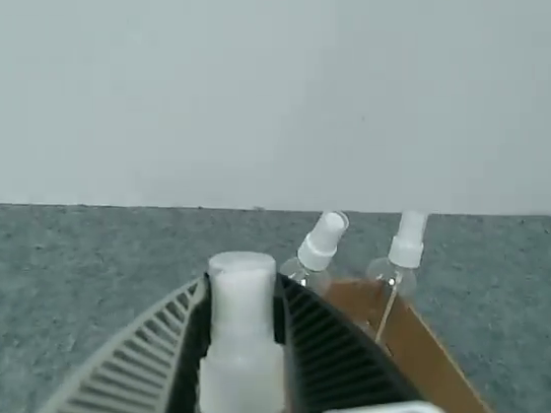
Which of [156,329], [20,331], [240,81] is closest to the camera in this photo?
[156,329]

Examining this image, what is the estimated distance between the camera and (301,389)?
0.289 feet

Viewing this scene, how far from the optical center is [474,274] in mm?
576

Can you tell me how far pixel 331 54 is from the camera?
54.4 cm

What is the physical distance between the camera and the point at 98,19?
0.48 meters

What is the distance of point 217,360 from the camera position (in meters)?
0.13

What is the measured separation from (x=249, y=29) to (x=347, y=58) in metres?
0.12

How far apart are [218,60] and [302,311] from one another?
1.537ft

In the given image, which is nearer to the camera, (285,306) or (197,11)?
(285,306)

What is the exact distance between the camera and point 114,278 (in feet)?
1.53

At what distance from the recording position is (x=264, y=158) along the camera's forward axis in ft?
2.04

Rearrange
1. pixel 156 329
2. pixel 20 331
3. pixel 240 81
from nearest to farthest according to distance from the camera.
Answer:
pixel 156 329 → pixel 20 331 → pixel 240 81

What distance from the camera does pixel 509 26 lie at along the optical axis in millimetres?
545

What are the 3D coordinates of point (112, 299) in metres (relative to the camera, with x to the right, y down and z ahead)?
(-0.159, 0.091, 0.443)

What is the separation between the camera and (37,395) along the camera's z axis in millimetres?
348

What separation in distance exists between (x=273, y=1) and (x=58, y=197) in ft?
1.16

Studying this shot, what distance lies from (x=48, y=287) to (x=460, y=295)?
17.56 inches

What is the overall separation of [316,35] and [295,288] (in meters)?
0.46

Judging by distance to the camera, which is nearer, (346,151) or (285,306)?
(285,306)

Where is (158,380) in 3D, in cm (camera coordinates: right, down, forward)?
(-2.2, 3.3, 8.7)

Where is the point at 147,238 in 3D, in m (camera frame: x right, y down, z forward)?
(-0.150, 0.038, 0.534)

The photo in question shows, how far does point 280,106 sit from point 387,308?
0.923 feet
